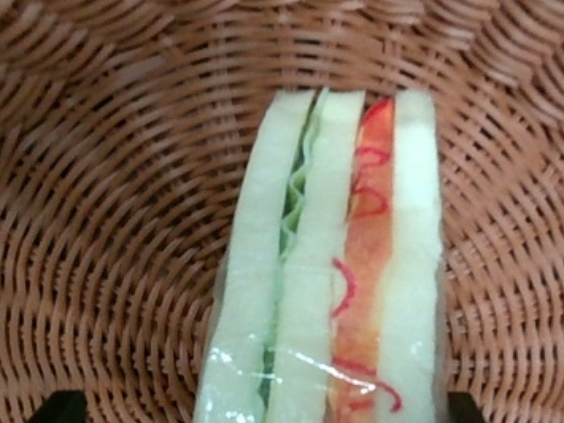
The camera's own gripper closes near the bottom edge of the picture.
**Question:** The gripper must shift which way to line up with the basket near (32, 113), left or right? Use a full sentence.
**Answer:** The basket lies to the gripper's left.

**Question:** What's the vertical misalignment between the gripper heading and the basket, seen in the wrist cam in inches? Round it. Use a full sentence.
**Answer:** Looking through the wrist camera, the vertical separation between the gripper's forward line and the basket is 3 inches up.

